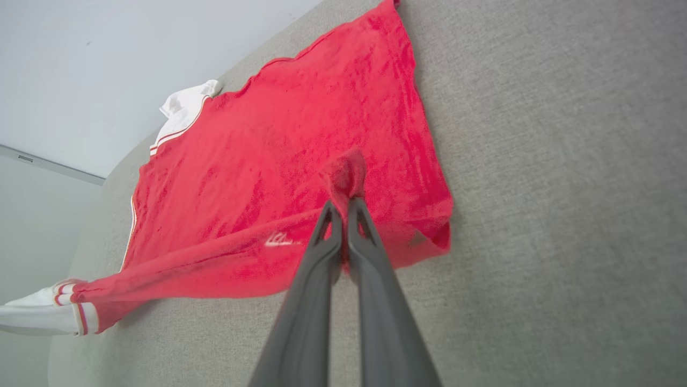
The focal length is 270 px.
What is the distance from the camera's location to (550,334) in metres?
0.121

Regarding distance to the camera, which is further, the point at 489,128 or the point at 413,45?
the point at 413,45

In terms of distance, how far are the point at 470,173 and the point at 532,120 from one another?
46 millimetres

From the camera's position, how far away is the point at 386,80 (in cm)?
20.8

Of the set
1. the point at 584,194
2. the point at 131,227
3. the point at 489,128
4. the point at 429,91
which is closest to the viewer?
the point at 584,194

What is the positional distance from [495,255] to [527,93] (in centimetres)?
10.0

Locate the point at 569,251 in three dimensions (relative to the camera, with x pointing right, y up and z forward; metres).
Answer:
(0.113, -0.030, 0.126)

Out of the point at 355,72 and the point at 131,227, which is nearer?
the point at 355,72

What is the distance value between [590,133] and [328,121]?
173 millimetres

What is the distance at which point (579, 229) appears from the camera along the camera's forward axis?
12.6 cm

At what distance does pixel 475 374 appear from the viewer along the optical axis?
13.2 centimetres

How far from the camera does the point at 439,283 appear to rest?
0.151m

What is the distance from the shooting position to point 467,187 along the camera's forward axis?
0.516 ft

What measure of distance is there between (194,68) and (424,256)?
67.2 cm

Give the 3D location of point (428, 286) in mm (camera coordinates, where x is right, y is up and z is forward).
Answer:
(51, -56, 153)

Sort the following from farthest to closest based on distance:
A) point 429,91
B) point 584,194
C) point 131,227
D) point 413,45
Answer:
point 131,227, point 413,45, point 429,91, point 584,194

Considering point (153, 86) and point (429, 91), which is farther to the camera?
point (153, 86)

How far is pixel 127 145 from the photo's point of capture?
82.7 centimetres

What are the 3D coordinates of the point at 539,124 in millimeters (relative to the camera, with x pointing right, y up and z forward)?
(114, 38, 148)

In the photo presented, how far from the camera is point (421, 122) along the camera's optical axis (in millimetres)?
181

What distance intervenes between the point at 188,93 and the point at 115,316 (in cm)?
32.7

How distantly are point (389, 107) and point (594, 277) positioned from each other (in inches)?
6.14

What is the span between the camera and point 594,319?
115 mm
